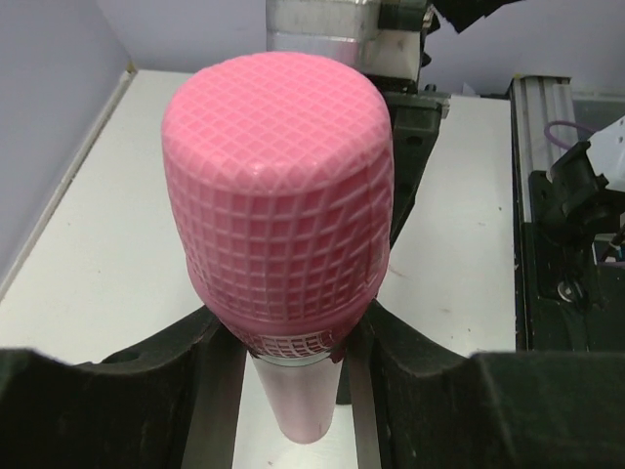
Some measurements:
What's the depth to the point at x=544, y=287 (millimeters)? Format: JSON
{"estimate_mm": 491}

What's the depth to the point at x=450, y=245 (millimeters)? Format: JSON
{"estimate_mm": 533}

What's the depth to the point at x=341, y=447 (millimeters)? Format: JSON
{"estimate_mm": 430}

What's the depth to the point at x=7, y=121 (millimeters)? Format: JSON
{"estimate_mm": 548}

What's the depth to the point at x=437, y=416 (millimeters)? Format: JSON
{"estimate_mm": 44}

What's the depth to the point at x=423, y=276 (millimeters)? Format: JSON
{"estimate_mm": 516}

